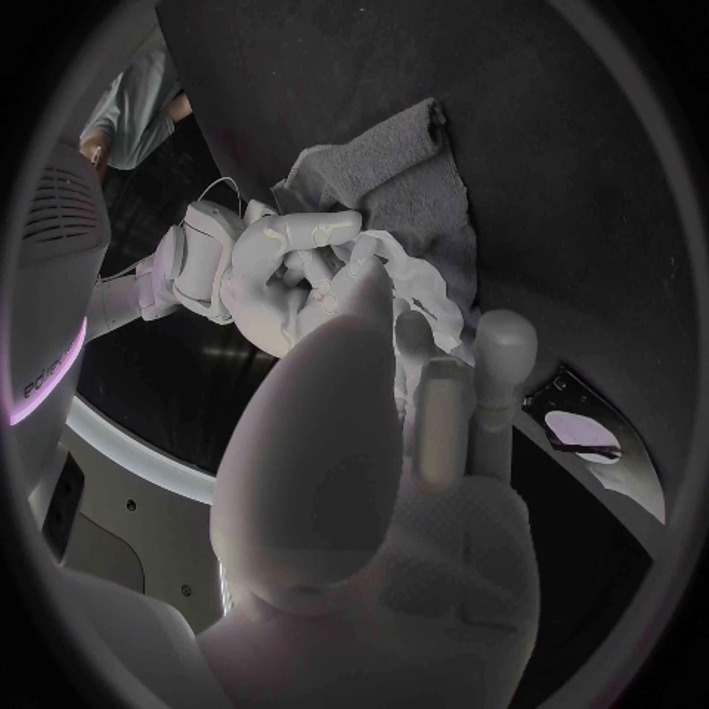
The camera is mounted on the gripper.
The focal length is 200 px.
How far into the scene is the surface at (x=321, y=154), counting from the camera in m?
0.121 metres
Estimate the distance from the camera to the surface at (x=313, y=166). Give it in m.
0.141 metres
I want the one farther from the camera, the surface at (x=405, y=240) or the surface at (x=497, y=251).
the surface at (x=405, y=240)
